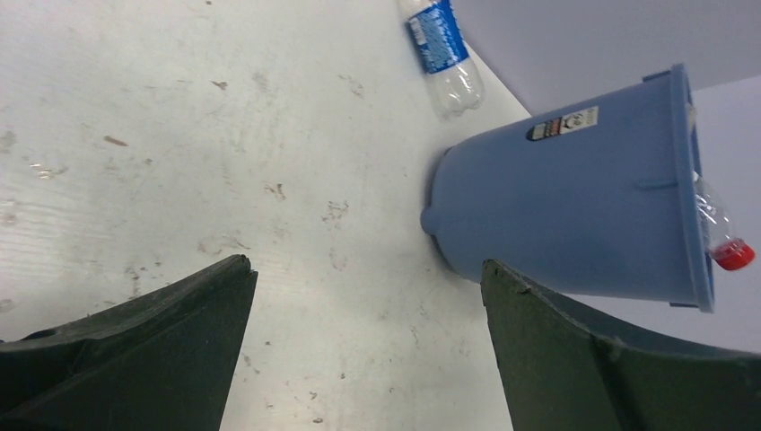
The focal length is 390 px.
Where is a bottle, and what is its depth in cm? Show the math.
Position in the image: (455, 83)
Endpoints: (421, 60), (464, 45)
Span in the image = √((464 − 421)² + (60 − 45)²) = 46 px
True span ≈ 5.8 cm
Distance = focal length × true span ÷ span in the image = 390 × 5.8 ÷ 46 = 49.2 cm
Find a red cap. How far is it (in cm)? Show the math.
Position in the image: (733, 255)
Endpoints: (727, 242), (740, 268)
Span in the image = √((740 − 727)² + (268 − 242)²) = 29 px
True span ≈ 2.9 cm
Distance = focal length × true span ÷ span in the image = 390 × 2.9 ÷ 29 = 39.0 cm
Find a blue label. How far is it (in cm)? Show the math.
Position in the image: (434, 29)
Endpoints: (417, 44), (459, 29)
Span in the image = √((459 − 417)² + (44 − 29)²) = 45 px
True span ≈ 5.5 cm
Distance = focal length × true span ÷ span in the image = 390 × 5.5 ÷ 45 = 47.7 cm
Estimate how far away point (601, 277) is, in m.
0.370
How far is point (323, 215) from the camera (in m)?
0.374
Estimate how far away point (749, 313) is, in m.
0.583
